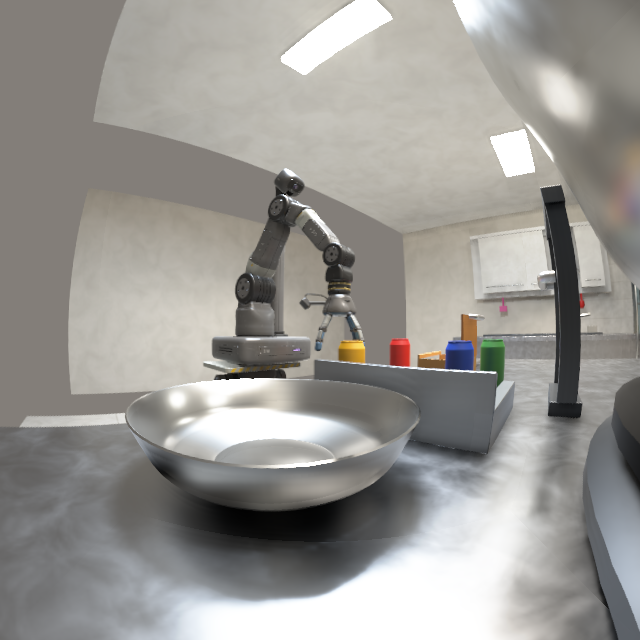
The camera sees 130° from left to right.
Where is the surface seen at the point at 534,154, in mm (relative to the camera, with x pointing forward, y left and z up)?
(2411, -2726, 2103)

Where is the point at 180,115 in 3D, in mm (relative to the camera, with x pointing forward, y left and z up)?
(2137, 1448, 2122)

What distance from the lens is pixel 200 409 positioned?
0.327 m

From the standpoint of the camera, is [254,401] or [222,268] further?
[222,268]

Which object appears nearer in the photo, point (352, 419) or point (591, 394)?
point (352, 419)

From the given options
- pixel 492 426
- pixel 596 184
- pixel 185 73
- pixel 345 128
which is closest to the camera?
pixel 596 184

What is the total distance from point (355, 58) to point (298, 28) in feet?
1.800

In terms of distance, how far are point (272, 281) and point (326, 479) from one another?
828mm

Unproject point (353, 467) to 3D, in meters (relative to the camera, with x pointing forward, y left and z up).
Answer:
(0.147, -0.019, -0.085)

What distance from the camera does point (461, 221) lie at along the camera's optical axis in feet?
16.334

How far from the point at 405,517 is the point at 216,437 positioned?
227 millimetres

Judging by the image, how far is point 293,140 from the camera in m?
2.822

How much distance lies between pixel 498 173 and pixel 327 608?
176.74 inches

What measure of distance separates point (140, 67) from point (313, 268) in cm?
558.6

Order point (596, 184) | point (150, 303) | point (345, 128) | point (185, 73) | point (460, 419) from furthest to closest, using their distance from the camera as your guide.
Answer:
1. point (150, 303)
2. point (345, 128)
3. point (185, 73)
4. point (460, 419)
5. point (596, 184)

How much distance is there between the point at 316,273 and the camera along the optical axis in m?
6.754

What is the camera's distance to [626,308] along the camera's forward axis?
2661 millimetres

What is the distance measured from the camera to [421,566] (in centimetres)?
11.3

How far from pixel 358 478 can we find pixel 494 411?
0.197 meters

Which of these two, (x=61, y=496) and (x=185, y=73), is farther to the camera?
(x=185, y=73)

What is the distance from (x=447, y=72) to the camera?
159.4 cm

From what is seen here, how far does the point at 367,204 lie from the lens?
4.591 meters

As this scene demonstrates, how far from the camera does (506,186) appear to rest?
335.5 cm
